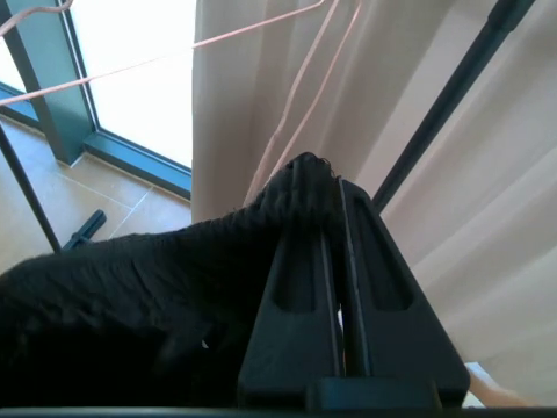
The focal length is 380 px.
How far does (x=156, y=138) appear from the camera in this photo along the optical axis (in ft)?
4.675

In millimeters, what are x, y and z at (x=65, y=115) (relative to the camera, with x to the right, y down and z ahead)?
(-747, -328, 1338)

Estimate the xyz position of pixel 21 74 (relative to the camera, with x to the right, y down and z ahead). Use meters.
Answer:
(-0.820, -0.428, 1.219)

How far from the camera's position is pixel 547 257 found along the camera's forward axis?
72.1cm

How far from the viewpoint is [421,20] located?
51.3cm

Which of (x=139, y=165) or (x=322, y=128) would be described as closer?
(x=322, y=128)

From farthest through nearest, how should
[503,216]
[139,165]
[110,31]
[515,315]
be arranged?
[139,165] → [110,31] → [515,315] → [503,216]

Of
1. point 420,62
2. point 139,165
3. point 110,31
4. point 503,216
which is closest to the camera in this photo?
point 420,62

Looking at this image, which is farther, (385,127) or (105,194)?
(105,194)

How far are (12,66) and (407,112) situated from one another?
1.492 meters

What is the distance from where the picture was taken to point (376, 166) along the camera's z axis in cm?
71.7

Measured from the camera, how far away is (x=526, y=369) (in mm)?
1110

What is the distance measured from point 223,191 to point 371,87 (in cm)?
54.3

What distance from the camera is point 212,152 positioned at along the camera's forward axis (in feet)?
3.023

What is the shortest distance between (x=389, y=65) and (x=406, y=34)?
0.192ft

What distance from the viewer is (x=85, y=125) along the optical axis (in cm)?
143.3

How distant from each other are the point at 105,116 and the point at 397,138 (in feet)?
4.001

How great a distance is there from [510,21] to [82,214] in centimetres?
138.4

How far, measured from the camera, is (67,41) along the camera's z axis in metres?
1.249

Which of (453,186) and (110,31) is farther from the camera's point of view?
(110,31)

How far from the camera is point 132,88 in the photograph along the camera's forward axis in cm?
128.3

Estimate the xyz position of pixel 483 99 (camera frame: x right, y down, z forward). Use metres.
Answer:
(0.322, -0.173, 0.566)

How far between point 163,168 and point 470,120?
3.730ft
